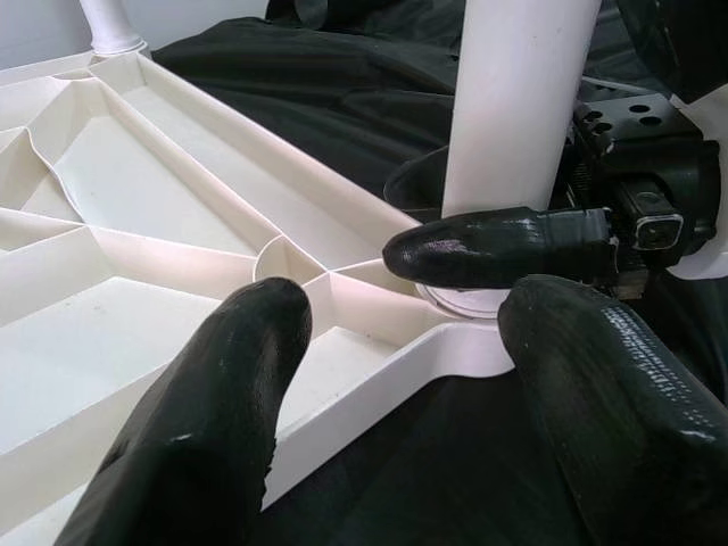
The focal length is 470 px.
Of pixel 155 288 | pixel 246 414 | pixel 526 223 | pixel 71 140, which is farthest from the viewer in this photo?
pixel 71 140

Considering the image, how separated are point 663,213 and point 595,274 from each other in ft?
0.072

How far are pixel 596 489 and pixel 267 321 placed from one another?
2.14 inches

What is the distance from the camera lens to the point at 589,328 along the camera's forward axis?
0.070m

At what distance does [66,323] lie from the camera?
156 mm

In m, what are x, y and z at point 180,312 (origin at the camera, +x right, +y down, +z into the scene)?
(-0.064, 0.013, 0.160)

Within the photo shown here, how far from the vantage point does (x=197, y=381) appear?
0.199 ft

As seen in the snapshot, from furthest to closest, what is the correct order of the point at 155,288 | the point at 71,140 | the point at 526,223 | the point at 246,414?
the point at 71,140 > the point at 155,288 > the point at 526,223 > the point at 246,414

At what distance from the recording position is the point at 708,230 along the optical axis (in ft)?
0.432

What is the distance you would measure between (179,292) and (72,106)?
0.175m

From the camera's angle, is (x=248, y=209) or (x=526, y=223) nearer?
(x=526, y=223)

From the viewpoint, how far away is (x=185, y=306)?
0.162 m

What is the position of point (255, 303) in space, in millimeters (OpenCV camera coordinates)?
(-20, 5, 81)

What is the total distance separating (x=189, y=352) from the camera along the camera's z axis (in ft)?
0.223

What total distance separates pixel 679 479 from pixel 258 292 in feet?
0.222

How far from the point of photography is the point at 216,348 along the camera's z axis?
6.7cm

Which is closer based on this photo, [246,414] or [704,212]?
[246,414]

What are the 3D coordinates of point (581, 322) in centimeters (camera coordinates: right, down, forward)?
(3.2, 0.8, 7.2)

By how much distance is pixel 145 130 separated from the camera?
24.2 centimetres

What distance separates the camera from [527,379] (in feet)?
0.284

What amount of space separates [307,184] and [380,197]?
5.3 centimetres

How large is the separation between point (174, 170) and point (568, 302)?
201 millimetres

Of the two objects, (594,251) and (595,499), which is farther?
(594,251)
